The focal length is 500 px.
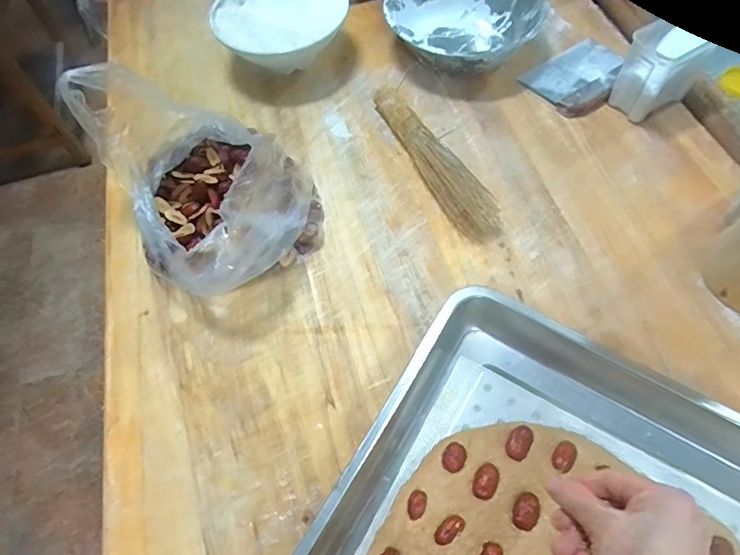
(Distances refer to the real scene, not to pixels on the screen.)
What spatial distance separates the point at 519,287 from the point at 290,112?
411mm

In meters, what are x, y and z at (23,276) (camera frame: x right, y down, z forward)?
(-1.192, -0.005, 1.677)

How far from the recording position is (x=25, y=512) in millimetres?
1276

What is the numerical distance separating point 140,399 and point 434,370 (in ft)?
1.021

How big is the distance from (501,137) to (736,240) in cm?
29.7

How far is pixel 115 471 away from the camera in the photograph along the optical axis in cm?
49.3

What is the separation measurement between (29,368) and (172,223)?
127.7 cm

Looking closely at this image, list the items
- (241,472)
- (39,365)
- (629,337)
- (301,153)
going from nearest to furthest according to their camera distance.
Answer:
(241,472) < (629,337) < (301,153) < (39,365)

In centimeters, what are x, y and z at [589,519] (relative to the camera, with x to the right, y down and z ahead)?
(13.6, 15.0, 32.0)

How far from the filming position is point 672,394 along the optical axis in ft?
1.618

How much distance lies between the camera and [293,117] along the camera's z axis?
71.9 cm

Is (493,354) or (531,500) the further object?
(493,354)

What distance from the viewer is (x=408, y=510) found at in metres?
0.437

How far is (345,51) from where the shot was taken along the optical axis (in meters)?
0.778

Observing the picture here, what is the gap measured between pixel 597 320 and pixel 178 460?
458 millimetres

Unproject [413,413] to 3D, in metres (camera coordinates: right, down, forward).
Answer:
(0.042, 0.131, 0.487)

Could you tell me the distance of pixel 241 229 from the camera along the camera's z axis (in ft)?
1.611

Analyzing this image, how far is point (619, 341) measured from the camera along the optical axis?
53.2 centimetres

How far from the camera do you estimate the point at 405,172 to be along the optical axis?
654mm

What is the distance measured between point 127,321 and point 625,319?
1.821 ft

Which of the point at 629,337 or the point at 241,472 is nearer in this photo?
the point at 241,472

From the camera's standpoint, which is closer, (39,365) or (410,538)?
(410,538)

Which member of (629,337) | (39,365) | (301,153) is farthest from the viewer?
(39,365)
